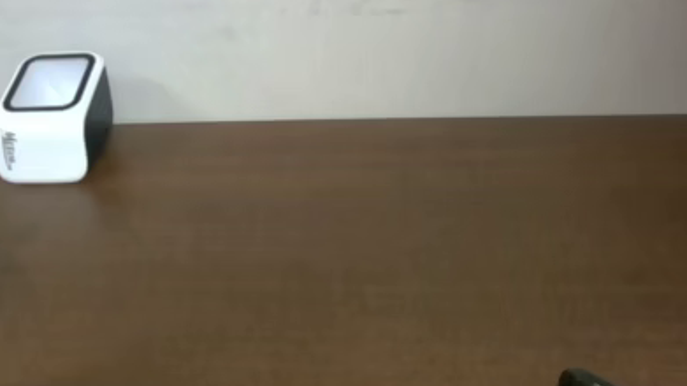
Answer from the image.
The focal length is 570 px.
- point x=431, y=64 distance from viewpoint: 598 mm
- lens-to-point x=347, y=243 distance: 427 mm
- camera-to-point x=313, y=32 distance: 577 mm
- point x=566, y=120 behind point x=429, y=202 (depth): 150 mm
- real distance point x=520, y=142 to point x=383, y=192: 168 mm
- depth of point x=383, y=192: 493 mm
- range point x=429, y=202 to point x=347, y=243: 90 mm
